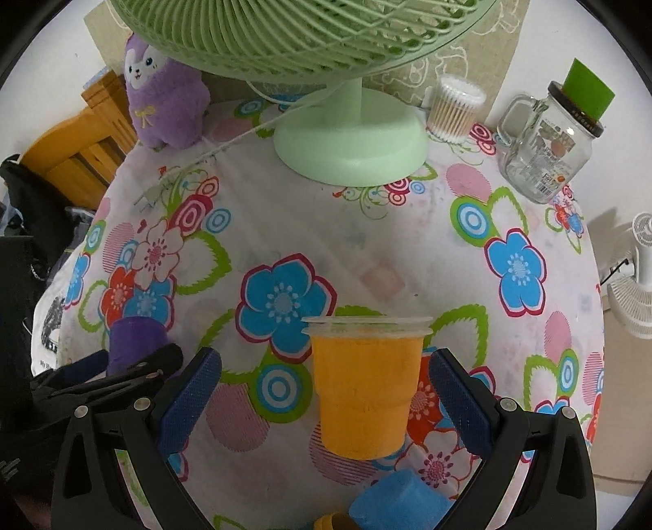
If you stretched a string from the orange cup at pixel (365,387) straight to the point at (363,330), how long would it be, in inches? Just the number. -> 1.1
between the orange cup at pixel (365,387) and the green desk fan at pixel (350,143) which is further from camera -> green desk fan
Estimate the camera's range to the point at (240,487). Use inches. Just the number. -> 5.6
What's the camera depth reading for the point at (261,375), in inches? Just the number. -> 6.9
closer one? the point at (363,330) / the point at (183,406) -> point at (183,406)
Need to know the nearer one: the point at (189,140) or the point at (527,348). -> point at (527,348)
